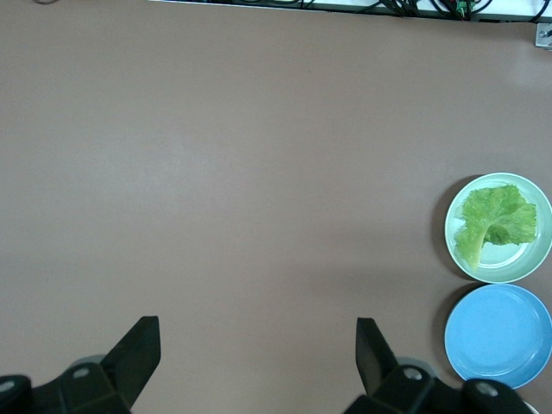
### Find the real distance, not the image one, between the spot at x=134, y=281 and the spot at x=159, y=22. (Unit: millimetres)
471mm

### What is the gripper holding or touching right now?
The gripper isn't holding or touching anything.

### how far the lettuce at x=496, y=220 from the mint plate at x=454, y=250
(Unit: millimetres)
92mm

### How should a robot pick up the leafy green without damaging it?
Pinch it gently, without crushing the leaf.

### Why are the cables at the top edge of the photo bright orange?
They aren't orange; they're mostly black.

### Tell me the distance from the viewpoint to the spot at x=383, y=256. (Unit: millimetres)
616mm

